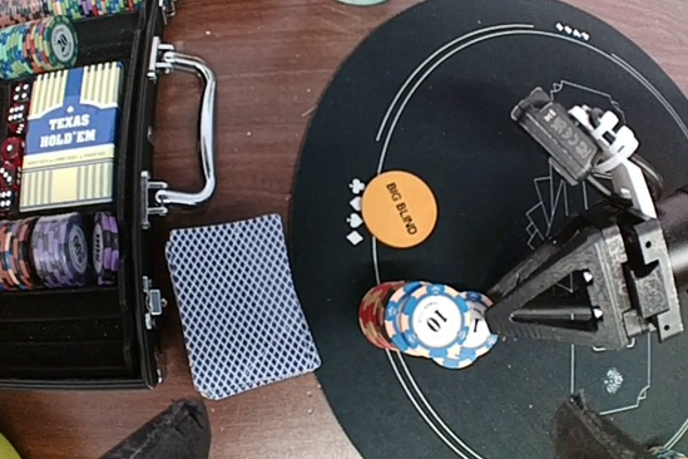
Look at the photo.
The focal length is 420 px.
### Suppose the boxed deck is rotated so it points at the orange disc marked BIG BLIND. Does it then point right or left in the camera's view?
Right.

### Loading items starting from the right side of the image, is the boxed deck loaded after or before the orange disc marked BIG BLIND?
After.

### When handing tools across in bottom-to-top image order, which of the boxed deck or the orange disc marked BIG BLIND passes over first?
The orange disc marked BIG BLIND.

